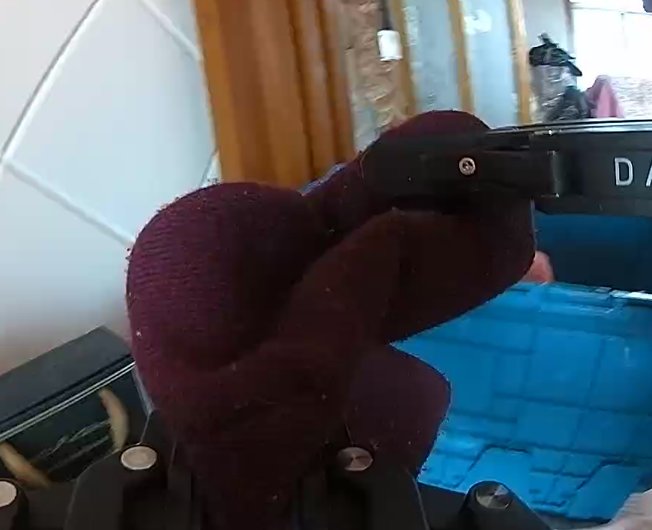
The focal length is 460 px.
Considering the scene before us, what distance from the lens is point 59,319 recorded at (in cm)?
65.7

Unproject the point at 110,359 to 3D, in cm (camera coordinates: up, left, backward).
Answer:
(-11.6, 25.4, -49.7)

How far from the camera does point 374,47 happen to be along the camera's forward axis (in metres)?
1.29

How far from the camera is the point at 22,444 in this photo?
1.287 feet

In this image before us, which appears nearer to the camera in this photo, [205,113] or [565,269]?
[565,269]

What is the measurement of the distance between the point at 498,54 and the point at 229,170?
3.620 feet

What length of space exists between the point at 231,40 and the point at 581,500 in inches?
36.20

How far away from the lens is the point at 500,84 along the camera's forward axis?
4.745 feet

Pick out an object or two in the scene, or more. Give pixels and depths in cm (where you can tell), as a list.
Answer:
- blue crate (564, 391): 32.9 cm
- black gift box (43, 421): 41.4 cm
- dark maroon knitted hat (289, 347)

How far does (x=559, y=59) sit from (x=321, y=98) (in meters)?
3.24

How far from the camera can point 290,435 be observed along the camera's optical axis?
0.09 metres

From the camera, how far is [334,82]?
1.14m

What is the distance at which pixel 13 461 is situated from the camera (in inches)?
14.63

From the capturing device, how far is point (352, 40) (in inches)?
50.44

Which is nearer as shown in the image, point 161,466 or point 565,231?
point 161,466

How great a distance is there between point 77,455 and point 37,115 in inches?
19.88

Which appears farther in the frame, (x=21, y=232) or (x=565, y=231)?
(x=565, y=231)

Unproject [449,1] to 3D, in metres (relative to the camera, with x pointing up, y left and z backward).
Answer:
(0.899, -0.472, -1.368)
